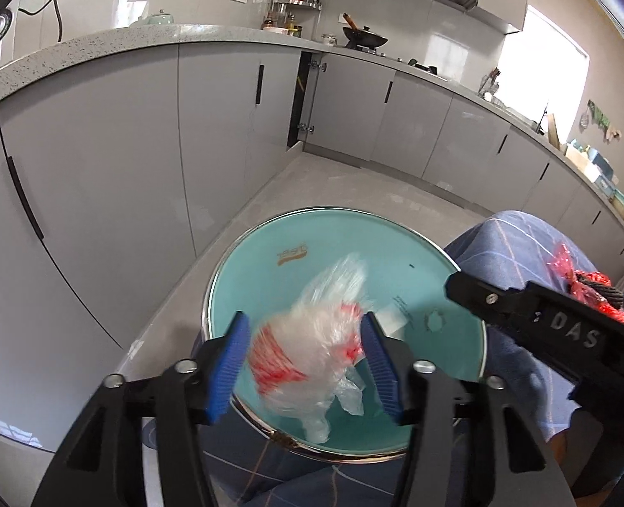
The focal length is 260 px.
Question: distance camera pixel (274, 152)
Tell me briefly.
Answer: Close to 45.8in.

Question: Estimate how far from the lens pixel (254, 159) is. Tell me briefly.
Answer: Approximately 39.0in.

Question: I'm trying to figure out if pixel (139, 313) or pixel (494, 131) is closer to the camera. Which? Answer in a sentence.
Answer: It looks like pixel (139, 313) is nearer.

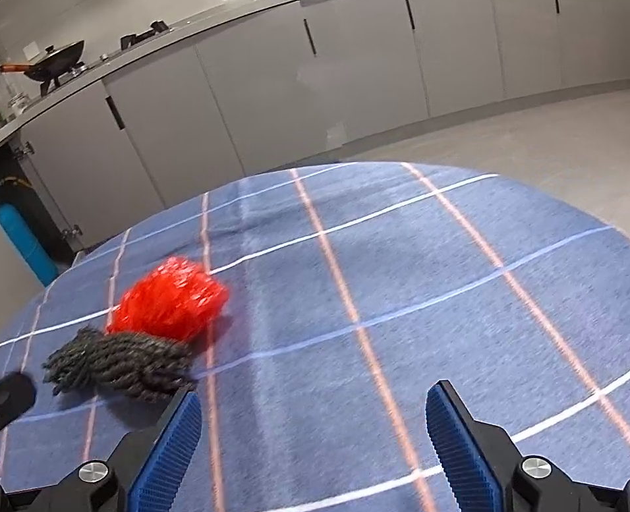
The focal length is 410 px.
Question: distance camera pixel (25, 503)
Tell me briefly.
Answer: Close to 2.3in.

Question: Estimate how far from the lens pixel (628, 218) is. Tell me briefly.
Answer: Approximately 41.4in.

